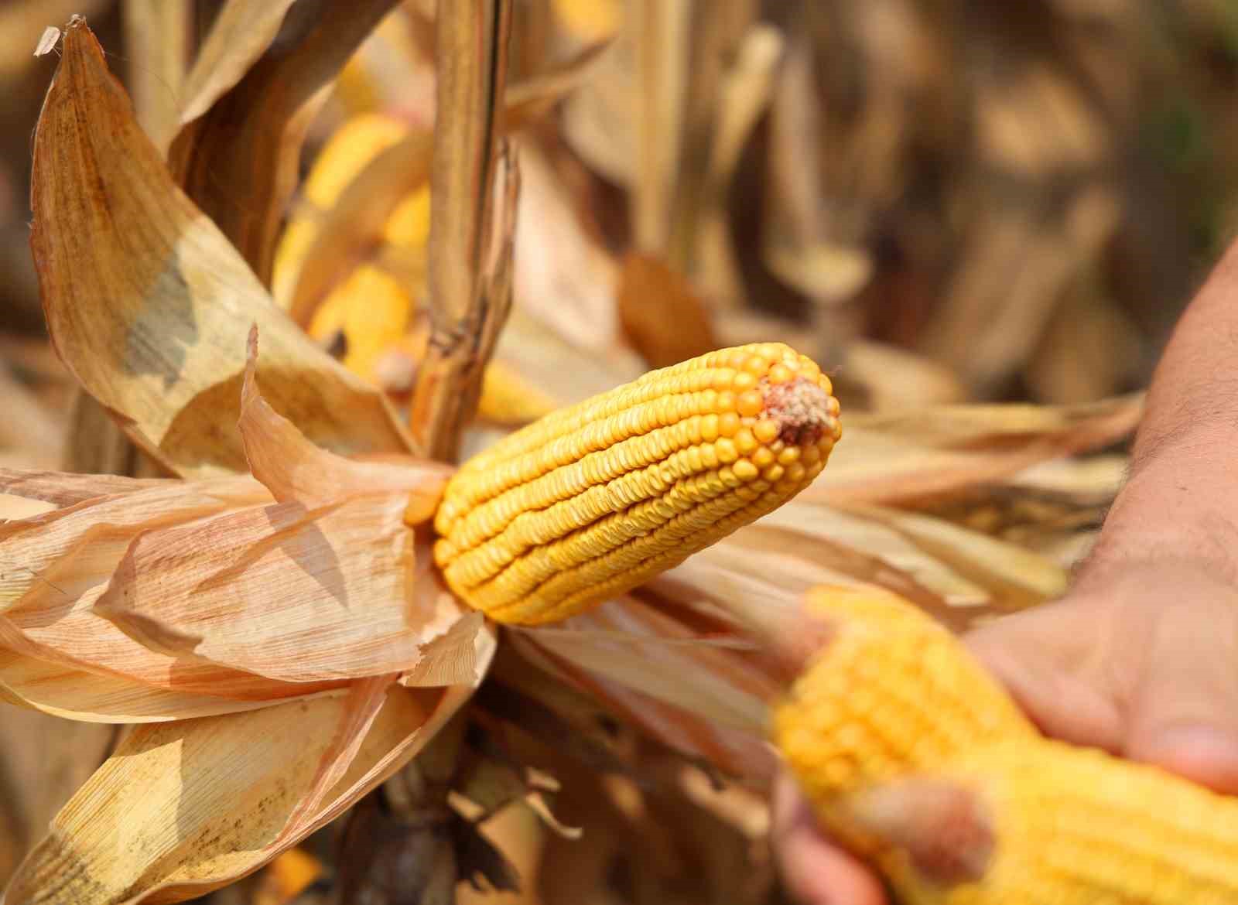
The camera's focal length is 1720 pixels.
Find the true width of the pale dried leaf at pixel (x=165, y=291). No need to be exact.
6 centimetres
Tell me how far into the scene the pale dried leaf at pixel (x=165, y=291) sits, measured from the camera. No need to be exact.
54 centimetres
